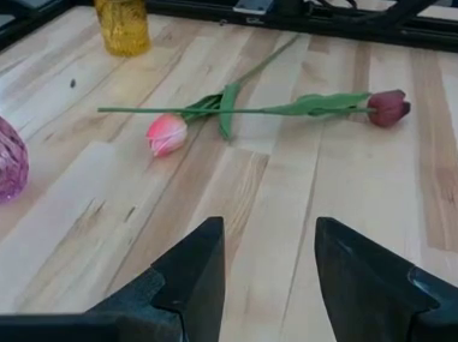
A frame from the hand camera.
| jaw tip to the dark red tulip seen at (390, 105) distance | 337 mm. |
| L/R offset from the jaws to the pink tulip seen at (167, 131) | Left 73 mm. |
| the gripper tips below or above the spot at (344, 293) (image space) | Above. |
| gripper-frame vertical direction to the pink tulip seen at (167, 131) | Down. |
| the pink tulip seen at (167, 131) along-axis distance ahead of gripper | 251 mm. |
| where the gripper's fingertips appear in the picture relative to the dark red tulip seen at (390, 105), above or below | Below. |
